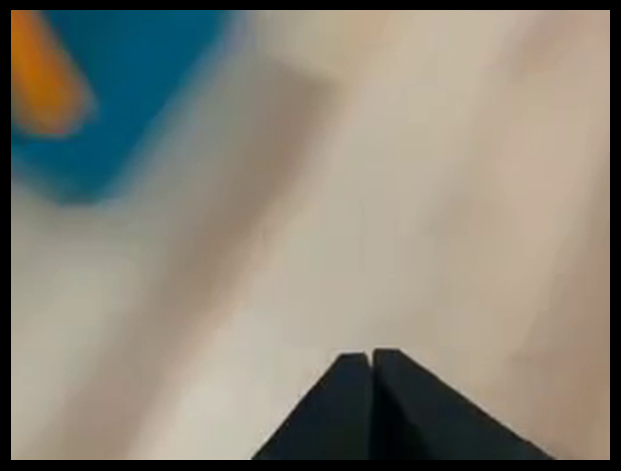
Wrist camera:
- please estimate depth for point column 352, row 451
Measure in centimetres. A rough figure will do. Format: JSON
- {"value_cm": 7}
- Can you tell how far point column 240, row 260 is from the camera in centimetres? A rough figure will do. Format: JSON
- {"value_cm": 26}
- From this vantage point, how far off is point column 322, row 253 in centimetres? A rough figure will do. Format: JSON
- {"value_cm": 26}
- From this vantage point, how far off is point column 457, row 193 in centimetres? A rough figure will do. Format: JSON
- {"value_cm": 27}
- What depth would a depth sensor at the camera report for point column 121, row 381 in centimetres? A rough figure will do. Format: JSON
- {"value_cm": 24}
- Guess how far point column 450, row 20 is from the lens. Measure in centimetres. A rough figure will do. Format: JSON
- {"value_cm": 29}
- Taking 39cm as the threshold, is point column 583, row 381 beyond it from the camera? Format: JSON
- {"value": false}
